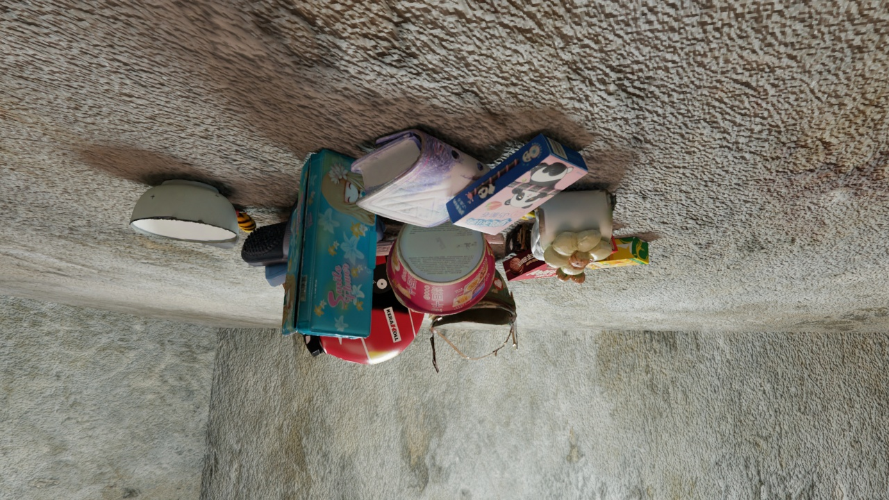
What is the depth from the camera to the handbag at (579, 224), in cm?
93.5
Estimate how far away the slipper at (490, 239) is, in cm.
111.2
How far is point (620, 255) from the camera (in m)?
1.187
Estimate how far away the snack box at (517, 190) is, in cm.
76.6
